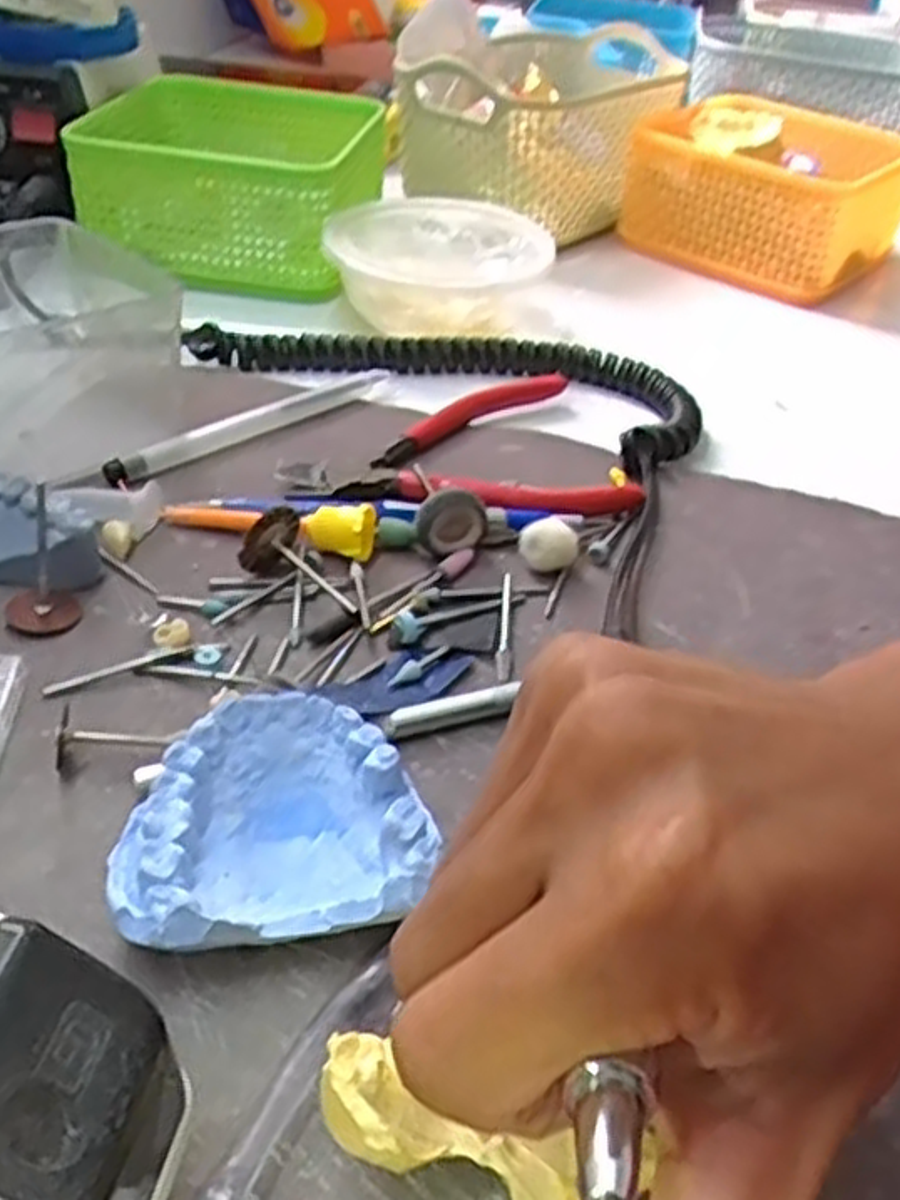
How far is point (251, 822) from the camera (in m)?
0.230
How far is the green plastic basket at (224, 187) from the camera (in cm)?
55.2
